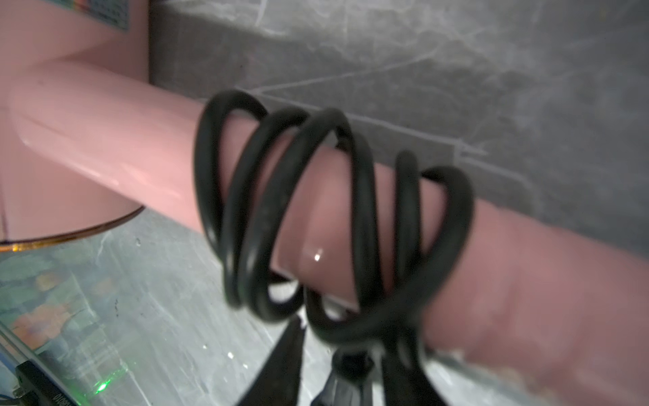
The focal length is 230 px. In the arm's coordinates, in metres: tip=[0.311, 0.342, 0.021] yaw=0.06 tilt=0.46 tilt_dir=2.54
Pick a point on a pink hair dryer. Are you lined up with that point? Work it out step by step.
Pink hair dryer: pixel (71, 147)
Where the gripper would land: (343, 313)
Offset right in the image ~ -0.073 m
Offset up in the image ~ 0.068 m
Image right, in the arm's axes = (cos(yaw), sin(yaw)) = (cos(0.06), sin(0.06)) = (0.998, 0.060)
Image up, in the arm's axes = (-sin(yaw), cos(yaw)) = (-0.060, 0.998)
Move = offset right * image right + offset up * image up = -0.073 * (0.998, 0.060) + 0.068 * (-0.060, 0.998) = (-0.077, 0.063) m
New position = tip + move = (0.311, 0.342) + (-0.077, 0.063) = (0.234, 0.405) m
Length of the move = sqrt((-0.077)**2 + 0.063**2) = 0.099 m
Lined up (within 0.02 m)? 0.099 >= 0.02, so no
